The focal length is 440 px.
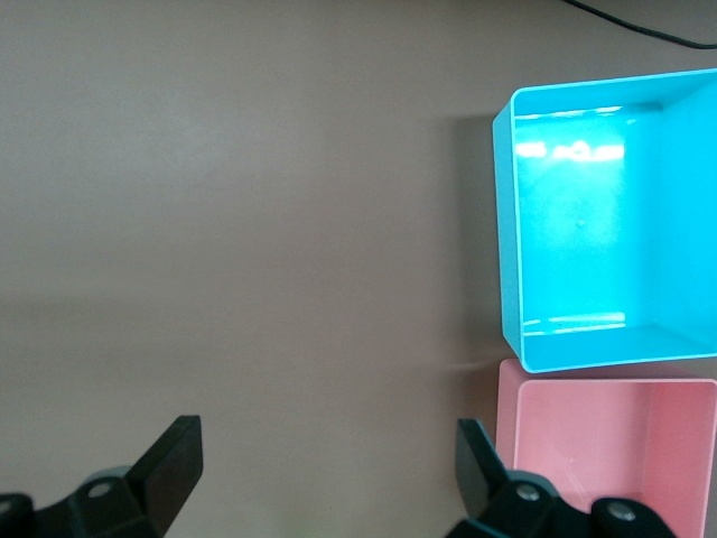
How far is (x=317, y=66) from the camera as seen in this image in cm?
54.9

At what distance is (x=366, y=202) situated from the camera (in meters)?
0.572

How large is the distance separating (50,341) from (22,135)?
278 mm

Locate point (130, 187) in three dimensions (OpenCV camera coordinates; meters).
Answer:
(-0.306, -0.110, 0.571)

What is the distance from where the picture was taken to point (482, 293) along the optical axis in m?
0.588

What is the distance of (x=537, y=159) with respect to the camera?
1.846 ft

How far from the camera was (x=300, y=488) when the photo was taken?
0.629 metres

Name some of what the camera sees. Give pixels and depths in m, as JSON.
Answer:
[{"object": "blue bin", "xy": [505, 224], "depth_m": 0.528}]

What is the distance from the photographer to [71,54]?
54.7 cm

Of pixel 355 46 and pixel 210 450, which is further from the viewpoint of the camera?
pixel 210 450

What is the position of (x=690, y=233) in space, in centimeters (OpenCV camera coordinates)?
(39.9, -4.5, 52.1)

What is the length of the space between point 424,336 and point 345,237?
174 mm

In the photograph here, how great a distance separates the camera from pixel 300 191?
1.872 ft

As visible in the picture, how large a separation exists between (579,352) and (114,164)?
2.099 feet

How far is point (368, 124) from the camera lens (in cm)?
55.9

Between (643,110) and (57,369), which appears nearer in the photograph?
(643,110)

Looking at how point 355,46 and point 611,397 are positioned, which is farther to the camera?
point 611,397

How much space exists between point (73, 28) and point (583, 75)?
65.0 cm
